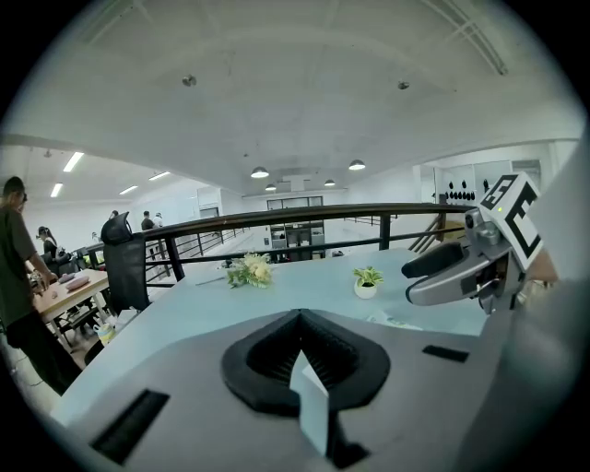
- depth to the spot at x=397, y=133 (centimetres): 278.9
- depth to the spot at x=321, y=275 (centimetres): 51.9
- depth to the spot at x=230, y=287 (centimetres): 46.2
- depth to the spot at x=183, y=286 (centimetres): 46.4
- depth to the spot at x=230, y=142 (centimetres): 343.1
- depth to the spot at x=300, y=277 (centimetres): 51.8
